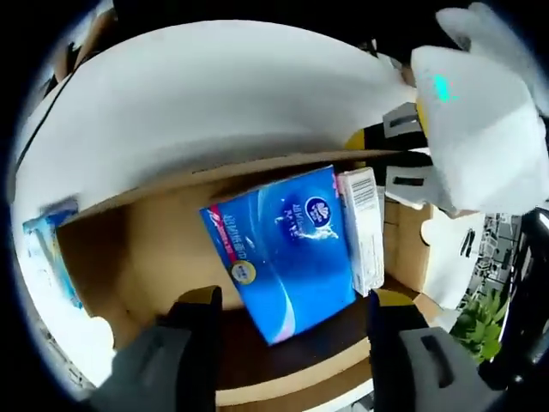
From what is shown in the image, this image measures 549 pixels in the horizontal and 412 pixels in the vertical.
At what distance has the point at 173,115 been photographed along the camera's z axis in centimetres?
12.8

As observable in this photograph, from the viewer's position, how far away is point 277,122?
0.532 feet

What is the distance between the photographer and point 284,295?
0.122 meters

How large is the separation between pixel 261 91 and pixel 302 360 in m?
0.250

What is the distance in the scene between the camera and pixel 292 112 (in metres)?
0.165

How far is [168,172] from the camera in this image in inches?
5.37

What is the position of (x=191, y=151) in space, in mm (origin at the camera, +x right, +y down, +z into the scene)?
(-84, -53, 141)

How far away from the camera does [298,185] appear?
0.113 meters

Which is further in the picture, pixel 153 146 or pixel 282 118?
pixel 282 118

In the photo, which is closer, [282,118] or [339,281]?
[339,281]

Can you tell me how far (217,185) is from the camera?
0.151 metres

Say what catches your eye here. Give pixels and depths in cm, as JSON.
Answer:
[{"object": "tissue pack", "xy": [283, 249], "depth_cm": 11.5}]

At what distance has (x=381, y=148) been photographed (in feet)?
0.415

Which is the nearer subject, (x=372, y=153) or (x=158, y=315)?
(x=372, y=153)

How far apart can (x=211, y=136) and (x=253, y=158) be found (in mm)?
45

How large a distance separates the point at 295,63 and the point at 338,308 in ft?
0.860

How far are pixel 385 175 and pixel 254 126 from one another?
0.404 feet

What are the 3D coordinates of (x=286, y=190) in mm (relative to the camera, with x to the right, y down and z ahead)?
(1, -12, 111)
